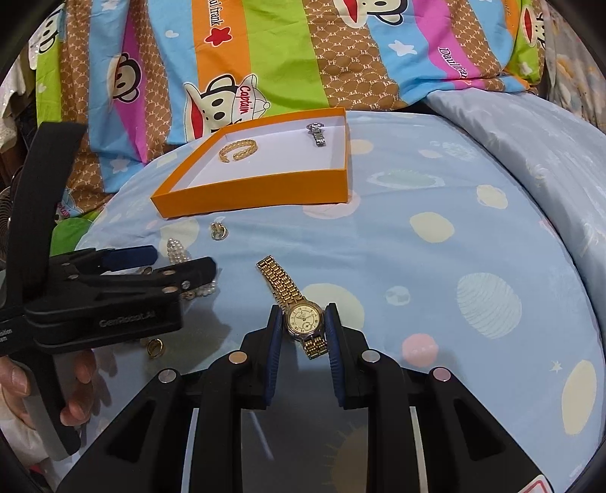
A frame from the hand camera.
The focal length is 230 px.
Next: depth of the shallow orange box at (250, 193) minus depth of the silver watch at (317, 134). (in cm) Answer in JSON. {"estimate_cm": -9.1}
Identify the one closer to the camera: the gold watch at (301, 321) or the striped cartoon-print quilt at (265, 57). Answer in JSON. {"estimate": "gold watch"}
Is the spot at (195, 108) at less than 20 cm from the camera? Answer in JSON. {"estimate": false}
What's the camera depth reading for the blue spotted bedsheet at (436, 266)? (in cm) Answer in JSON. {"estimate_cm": 13.2}
